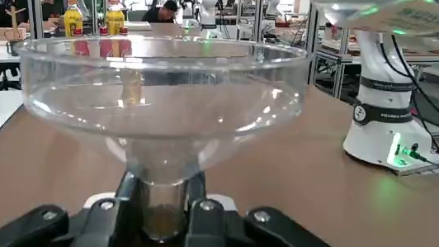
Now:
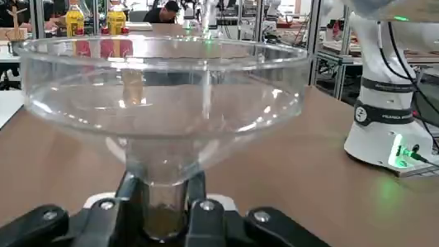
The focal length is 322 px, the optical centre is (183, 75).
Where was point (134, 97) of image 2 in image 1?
[134, 97]
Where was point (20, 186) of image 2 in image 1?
[19, 186]
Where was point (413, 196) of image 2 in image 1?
[412, 194]
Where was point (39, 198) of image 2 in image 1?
[38, 198]
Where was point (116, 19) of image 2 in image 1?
[115, 19]
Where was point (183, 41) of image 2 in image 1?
[182, 41]
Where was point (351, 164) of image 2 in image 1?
[351, 163]
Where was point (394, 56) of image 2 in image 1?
[393, 55]
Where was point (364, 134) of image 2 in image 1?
[363, 133]
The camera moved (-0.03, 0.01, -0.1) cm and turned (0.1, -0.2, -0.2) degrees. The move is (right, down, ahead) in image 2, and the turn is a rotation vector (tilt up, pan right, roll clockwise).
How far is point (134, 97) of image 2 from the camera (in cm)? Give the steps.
Match in image 1: (134, 97)
Lens distortion: small
Without the rotation = (134, 97) rotated by (-0.1, 0.2, 0.2) degrees = (135, 97)
Shift in x = 135 - 134 = 1 px, too small to triangulate
Depth by eye: about 9.7 cm
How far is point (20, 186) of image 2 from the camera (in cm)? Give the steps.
Match in image 1: (19, 186)
Lens distortion: small
Without the rotation = (19, 186) rotated by (-0.1, 0.2, 0.2) degrees = (20, 186)
Shift in x = 20 - 20 = 0 px, too small to triangulate
Depth by eye: about 66.6 cm
